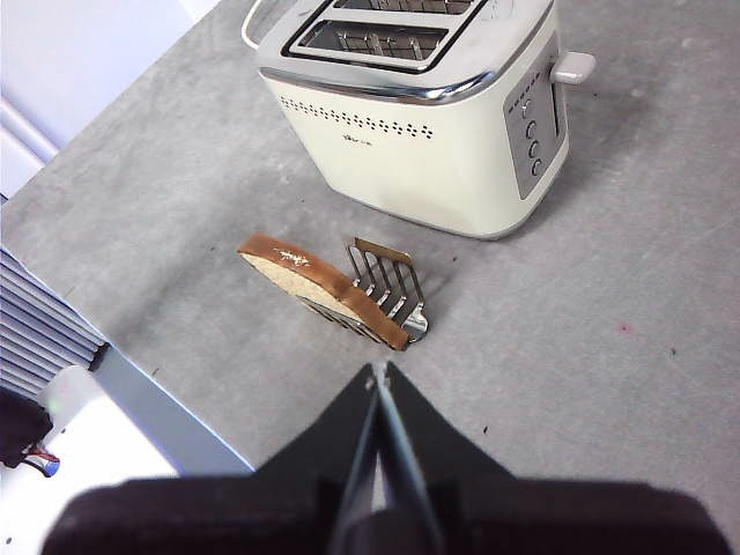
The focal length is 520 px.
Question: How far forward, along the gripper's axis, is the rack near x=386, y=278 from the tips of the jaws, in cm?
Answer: 35.6 cm.

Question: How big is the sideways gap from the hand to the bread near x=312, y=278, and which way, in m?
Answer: 0.045 m left.

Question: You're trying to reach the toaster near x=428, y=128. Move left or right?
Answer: Right.

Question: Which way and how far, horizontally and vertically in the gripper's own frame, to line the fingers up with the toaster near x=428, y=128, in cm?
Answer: 3.5 cm right, 3.5 cm up.

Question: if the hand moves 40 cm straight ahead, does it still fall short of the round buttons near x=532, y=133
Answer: No.

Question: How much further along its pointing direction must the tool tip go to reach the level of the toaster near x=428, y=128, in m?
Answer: 0.284 m.

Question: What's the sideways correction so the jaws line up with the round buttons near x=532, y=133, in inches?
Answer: 4.7 in right.

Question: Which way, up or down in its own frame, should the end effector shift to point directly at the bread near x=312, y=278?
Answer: Down.

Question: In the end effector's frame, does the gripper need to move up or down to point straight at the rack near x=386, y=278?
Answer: Down.

